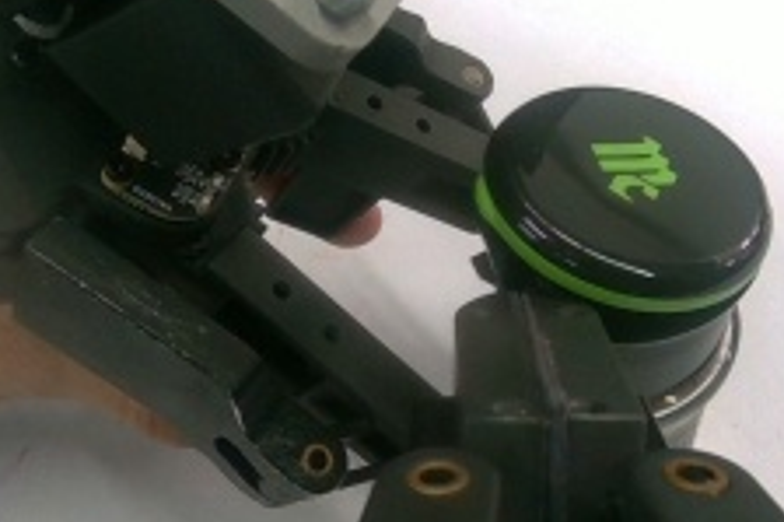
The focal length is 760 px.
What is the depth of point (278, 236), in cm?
25.7
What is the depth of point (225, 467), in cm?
9.8
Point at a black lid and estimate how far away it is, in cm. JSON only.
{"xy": [617, 187], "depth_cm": 10.7}
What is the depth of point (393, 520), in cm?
7.6
